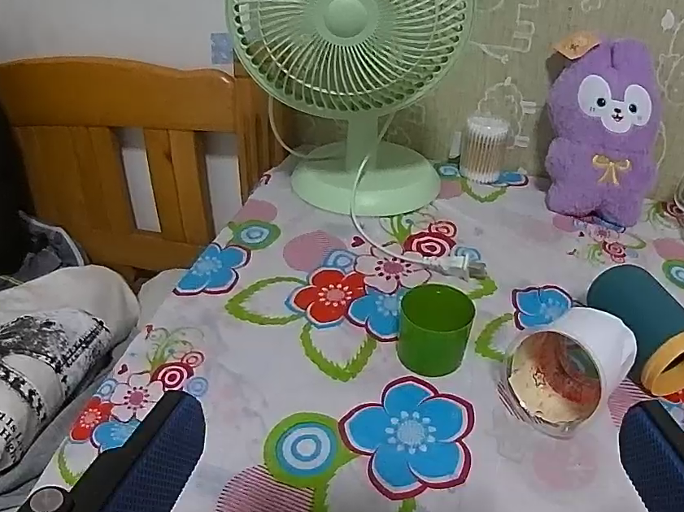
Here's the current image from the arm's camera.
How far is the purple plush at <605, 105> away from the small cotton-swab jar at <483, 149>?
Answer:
15.7 centimeters
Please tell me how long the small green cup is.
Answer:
6.6 centimeters
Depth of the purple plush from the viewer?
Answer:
50.8 centimeters
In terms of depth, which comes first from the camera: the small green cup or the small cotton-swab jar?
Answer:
The small green cup
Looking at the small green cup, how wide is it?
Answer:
4.6 centimeters
